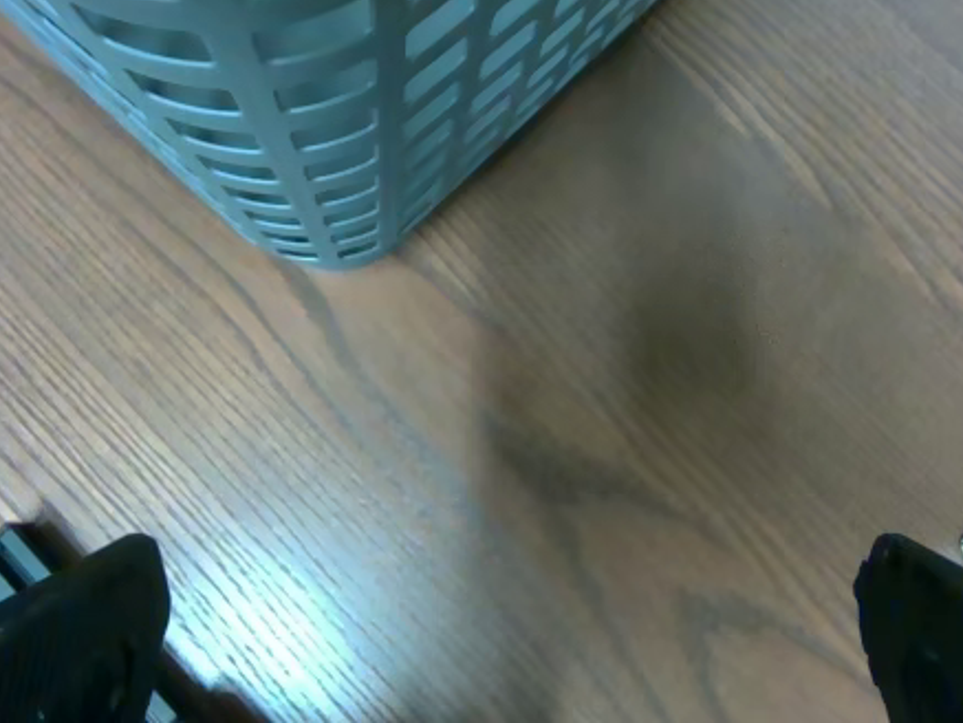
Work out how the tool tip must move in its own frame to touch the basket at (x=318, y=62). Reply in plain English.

Roughly 4.4 cm left, 5.4 cm up and 10.8 cm forward.

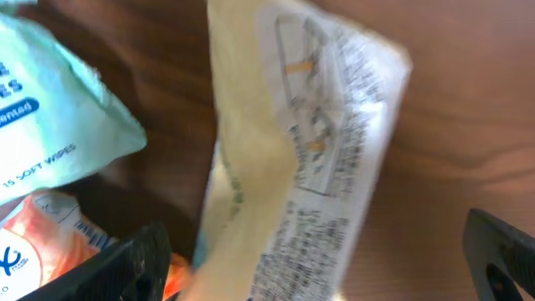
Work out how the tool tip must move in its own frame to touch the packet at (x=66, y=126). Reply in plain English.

Roughly 8.2 cm left, 2.6 cm up and 2.6 cm forward.

